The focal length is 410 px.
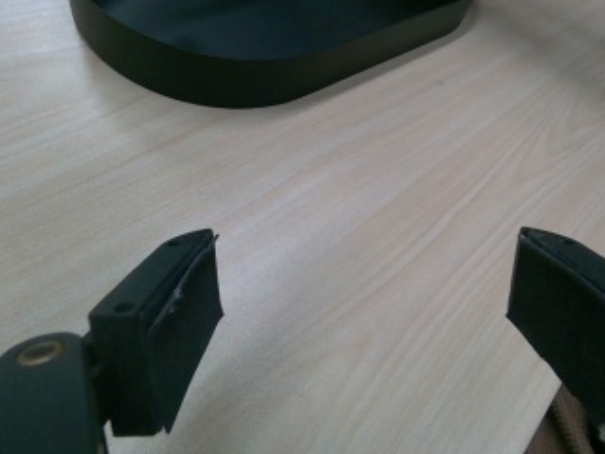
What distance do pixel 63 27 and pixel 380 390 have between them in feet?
0.741

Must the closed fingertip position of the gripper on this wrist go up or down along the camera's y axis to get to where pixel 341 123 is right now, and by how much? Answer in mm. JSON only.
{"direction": "up", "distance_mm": 63}

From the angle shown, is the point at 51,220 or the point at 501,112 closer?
the point at 51,220

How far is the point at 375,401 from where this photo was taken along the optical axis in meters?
0.148

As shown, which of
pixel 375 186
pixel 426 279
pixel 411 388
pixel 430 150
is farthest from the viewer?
pixel 430 150

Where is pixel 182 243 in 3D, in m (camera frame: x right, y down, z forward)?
(-0.025, 0.003, 0.089)

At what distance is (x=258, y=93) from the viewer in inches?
7.96

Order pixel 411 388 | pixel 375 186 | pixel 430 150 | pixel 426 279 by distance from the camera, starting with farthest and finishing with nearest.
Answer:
pixel 430 150 > pixel 375 186 > pixel 426 279 > pixel 411 388

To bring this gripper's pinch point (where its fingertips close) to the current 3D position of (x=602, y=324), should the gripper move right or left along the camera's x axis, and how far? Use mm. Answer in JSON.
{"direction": "right", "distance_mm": 36}

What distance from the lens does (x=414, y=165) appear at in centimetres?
21.5

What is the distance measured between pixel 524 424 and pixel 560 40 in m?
0.322

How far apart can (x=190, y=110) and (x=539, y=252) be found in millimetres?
168

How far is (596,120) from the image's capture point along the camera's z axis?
11.04 inches

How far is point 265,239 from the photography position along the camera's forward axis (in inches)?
6.82

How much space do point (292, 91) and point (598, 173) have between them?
200mm

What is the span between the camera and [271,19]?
25.0 cm

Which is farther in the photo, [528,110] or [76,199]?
[528,110]

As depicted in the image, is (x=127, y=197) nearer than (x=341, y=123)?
Yes

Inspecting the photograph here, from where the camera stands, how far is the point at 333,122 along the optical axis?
0.717 ft

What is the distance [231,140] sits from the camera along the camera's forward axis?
7.74 inches

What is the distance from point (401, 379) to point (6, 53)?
0.732 feet

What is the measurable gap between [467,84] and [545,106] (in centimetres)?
6.0

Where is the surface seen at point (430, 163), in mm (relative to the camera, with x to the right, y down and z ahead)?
(69, -34, 219)

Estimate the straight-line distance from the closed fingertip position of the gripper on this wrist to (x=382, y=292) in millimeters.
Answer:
65

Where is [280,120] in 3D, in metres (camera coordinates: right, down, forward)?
(-0.011, -0.054, 0.210)

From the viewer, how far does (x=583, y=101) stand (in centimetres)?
29.0

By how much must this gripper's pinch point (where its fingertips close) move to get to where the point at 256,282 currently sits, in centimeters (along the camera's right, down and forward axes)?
(-3.4, 1.4, 4.9)
